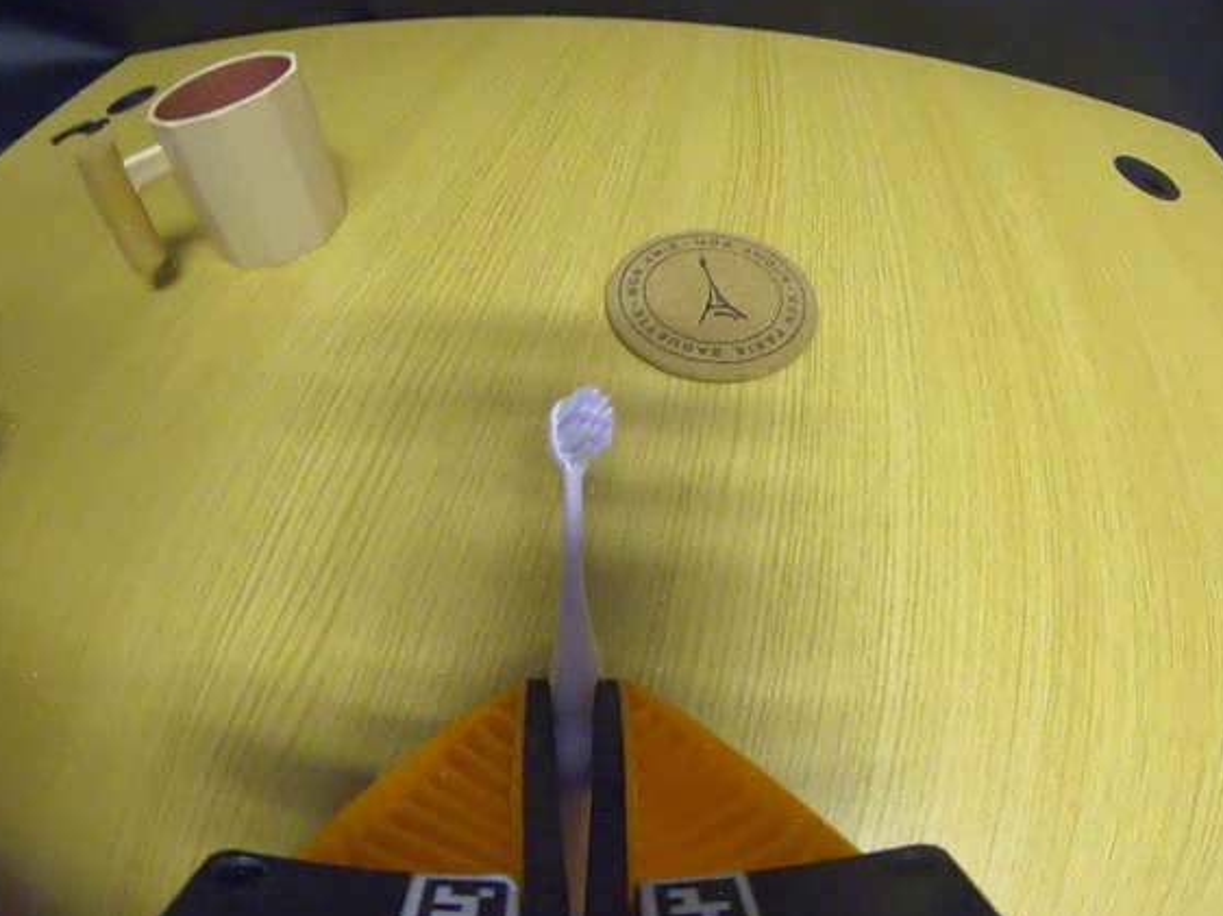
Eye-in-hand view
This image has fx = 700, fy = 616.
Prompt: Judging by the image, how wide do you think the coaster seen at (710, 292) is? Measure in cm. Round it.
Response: Best guess: 9cm.

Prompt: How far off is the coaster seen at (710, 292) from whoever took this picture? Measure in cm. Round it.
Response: Around 31cm.

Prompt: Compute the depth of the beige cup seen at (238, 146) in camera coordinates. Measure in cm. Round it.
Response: It's about 28cm away.

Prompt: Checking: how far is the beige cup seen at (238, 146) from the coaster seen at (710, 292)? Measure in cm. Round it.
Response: 23cm or so.

